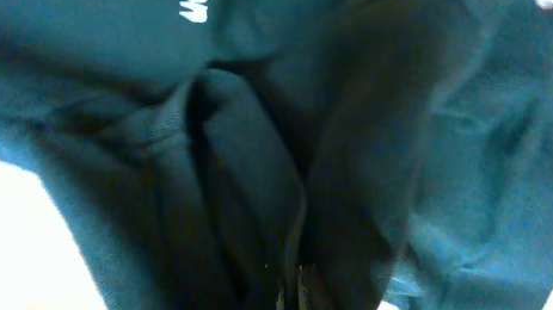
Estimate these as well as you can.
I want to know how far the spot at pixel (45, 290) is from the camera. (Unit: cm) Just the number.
40.6
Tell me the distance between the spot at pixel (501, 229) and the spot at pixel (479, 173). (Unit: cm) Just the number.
3.2
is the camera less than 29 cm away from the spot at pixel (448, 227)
yes
